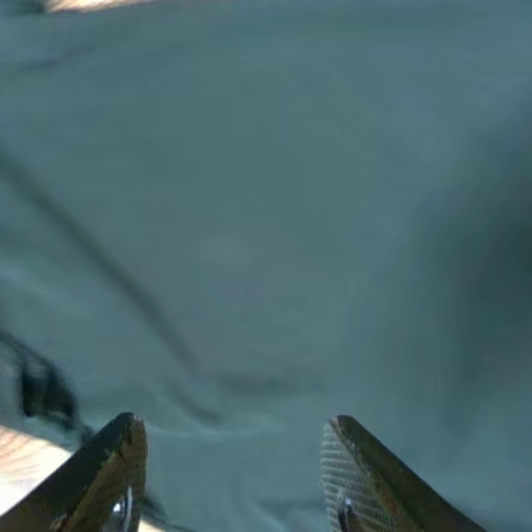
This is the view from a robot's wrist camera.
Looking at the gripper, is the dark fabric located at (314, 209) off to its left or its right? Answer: right
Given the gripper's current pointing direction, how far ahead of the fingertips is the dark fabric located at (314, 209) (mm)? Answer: 189 mm
